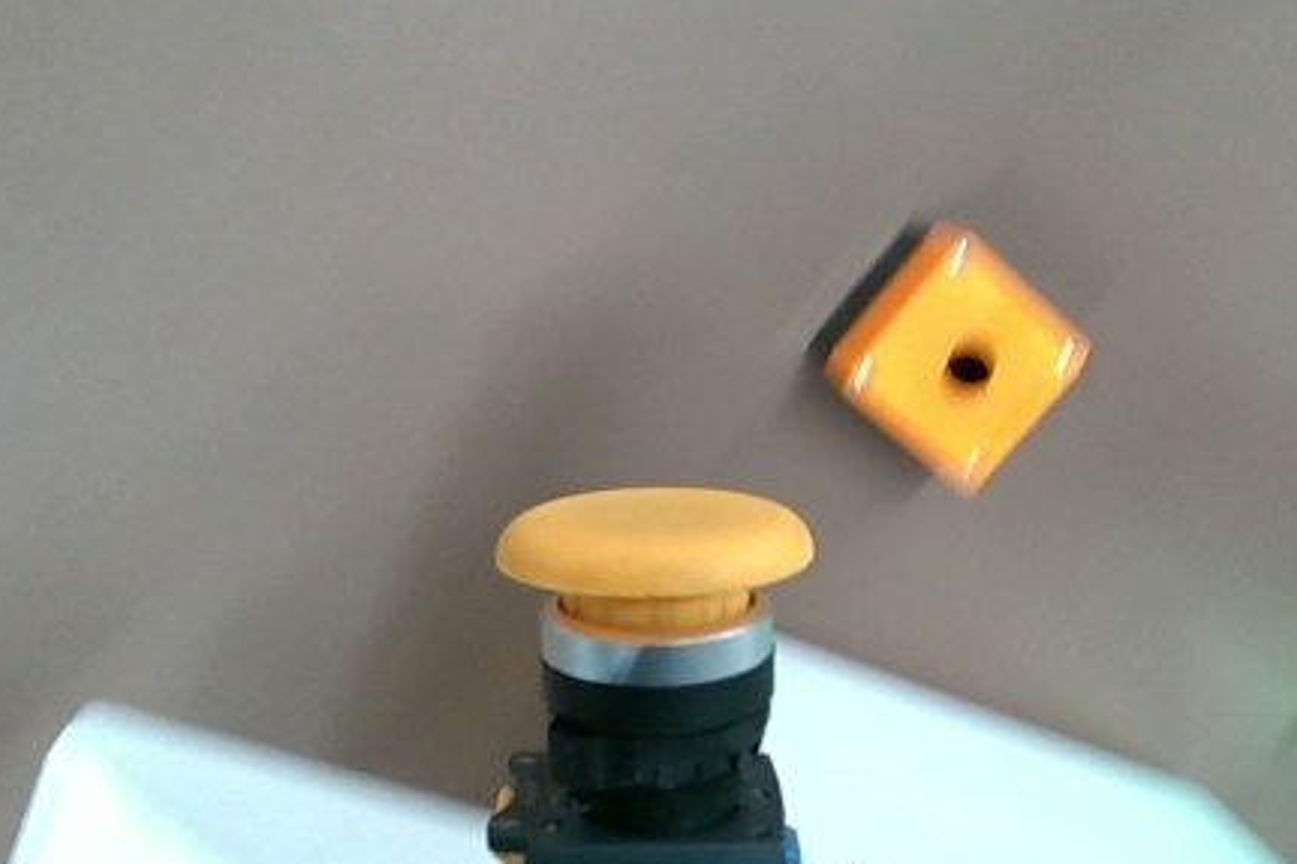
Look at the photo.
Which way, right or left, should the view swing so the shot moves off the yellow button @ 958,356 and onto the yellow cap @ 639,561?
(a) left (b) right
(a) left
If the yellow cap @ 639,561 and the yellow button @ 958,356 swapped places, which one would move rightward in the picture, the yellow cap @ 639,561 or the yellow button @ 958,356?
(a) the yellow button (b) the yellow cap
(b) the yellow cap
If a flash went off at the camera, which object would its light reach first, the yellow cap @ 639,561 or the yellow button @ 958,356?
(a) the yellow button (b) the yellow cap
(b) the yellow cap
